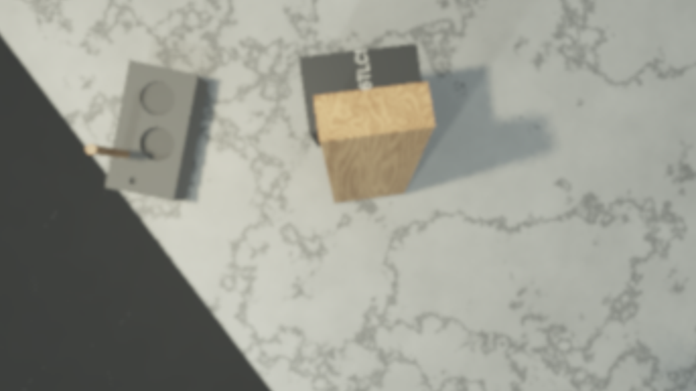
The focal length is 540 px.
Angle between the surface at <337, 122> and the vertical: 78°
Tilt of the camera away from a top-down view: 1°
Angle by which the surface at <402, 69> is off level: 0°
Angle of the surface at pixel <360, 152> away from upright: 12°
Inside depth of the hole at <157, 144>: 0.007 m
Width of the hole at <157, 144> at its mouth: 0.025 m
